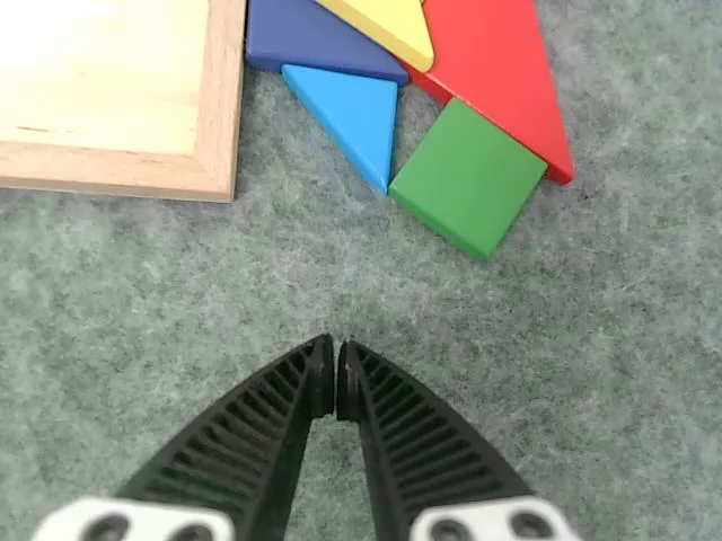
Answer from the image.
Q: Can I get the width of the green square near 468,178? (in mm) Just the number.
A: 35
Q: The green square near 468,178 is how far from the camera? (in mm) Just the number.
A: 144
